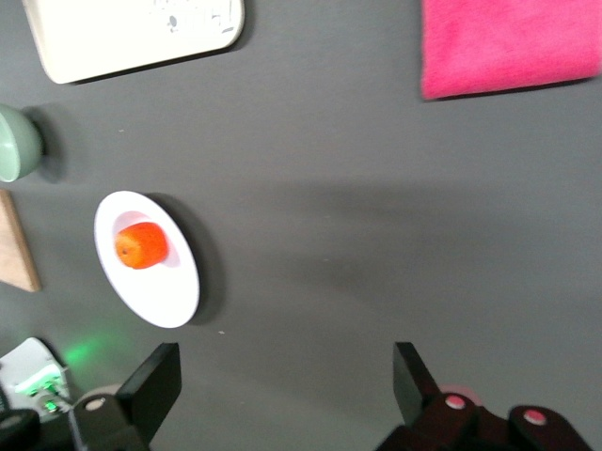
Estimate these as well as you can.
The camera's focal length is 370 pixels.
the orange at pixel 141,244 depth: 50.4 centimetres
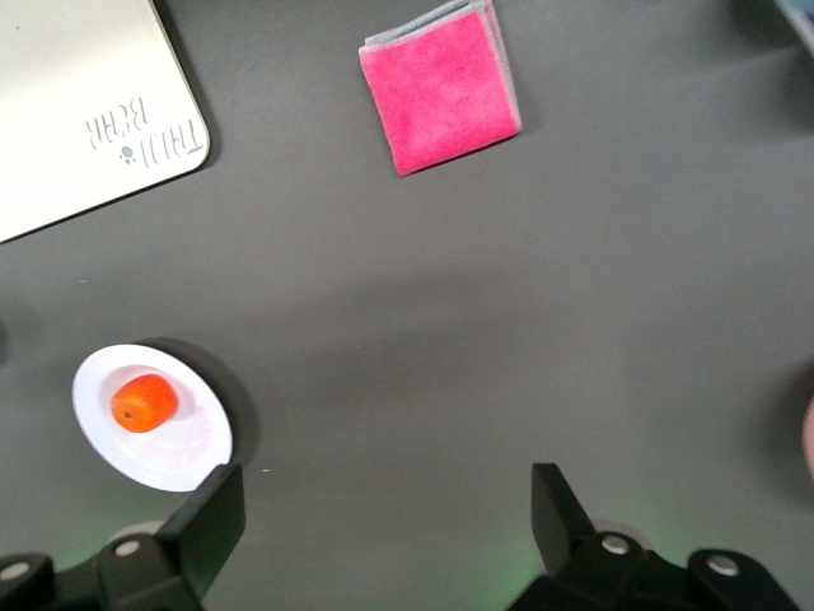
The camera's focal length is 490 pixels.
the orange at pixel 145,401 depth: 58.8 centimetres
